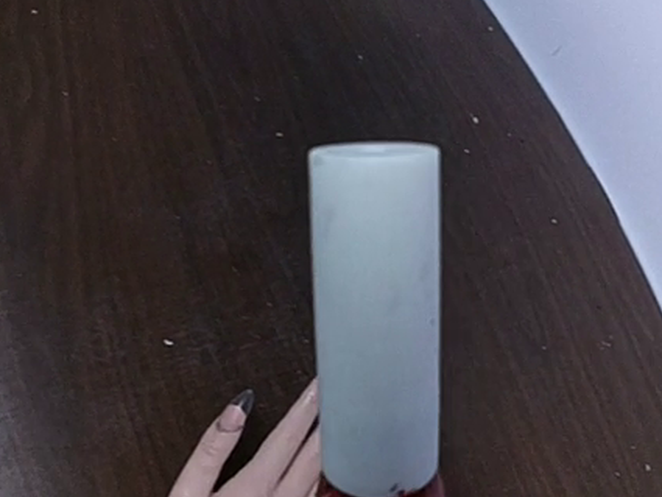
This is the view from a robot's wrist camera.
Prompt: What's the difference between how far the spot at column 211, row 234 is and how far the spot at column 147, row 494 is from the camera?
Response: By about 9.3 cm.

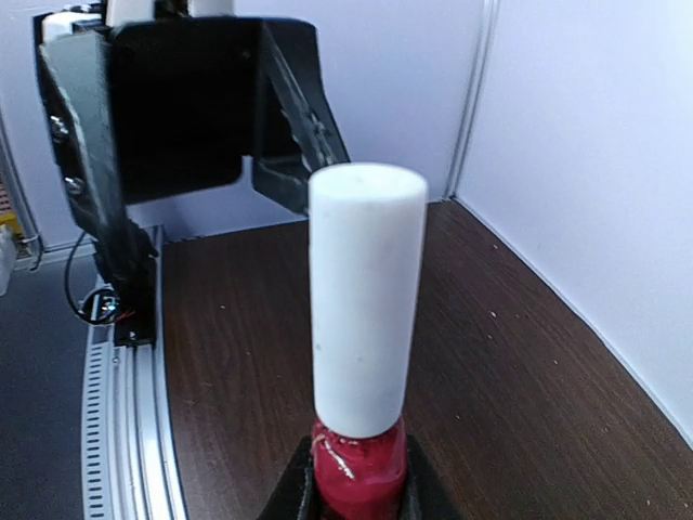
Prompt: What's the difference between how far the spot at column 384, row 103 is and how far the spot at column 231, row 382 is from the camera?
Response: By about 28.7 cm.

